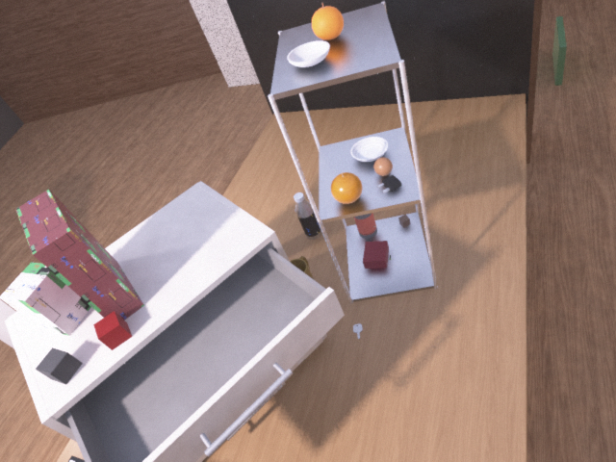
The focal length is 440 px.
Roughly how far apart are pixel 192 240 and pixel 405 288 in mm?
570

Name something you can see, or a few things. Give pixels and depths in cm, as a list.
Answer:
- bowl (309,54): 83.0 cm
- ball (383,166): 98.8 cm
- cube (113,330): 76.6 cm

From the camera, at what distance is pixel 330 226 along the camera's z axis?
56.18 inches

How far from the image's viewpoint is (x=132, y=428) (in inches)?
30.51

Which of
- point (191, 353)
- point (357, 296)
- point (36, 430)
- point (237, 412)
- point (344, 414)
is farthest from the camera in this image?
point (36, 430)

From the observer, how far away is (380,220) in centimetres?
136.3

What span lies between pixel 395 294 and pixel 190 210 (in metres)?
0.57

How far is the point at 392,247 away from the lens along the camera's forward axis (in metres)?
1.27

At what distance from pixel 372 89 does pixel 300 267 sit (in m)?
0.94

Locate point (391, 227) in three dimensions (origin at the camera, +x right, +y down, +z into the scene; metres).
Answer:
(0.256, -0.010, 1.330)

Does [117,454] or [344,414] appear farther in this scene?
[344,414]

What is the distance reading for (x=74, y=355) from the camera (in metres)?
0.80

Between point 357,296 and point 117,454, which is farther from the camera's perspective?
point 357,296

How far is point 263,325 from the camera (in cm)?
84.3

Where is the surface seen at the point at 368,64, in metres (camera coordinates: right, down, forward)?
(0.103, -0.283, 0.742)

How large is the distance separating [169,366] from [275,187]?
93.2cm

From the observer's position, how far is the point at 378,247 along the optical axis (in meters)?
1.25

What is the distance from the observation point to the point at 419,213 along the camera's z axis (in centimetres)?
134.1
